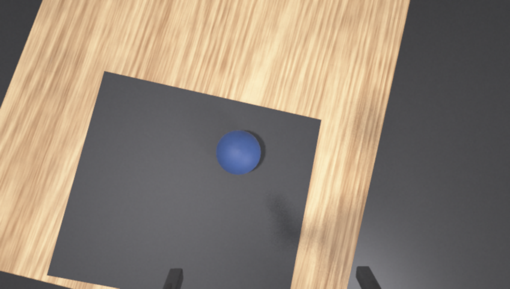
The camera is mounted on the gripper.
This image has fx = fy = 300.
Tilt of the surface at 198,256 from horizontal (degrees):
0
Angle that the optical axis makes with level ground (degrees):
82
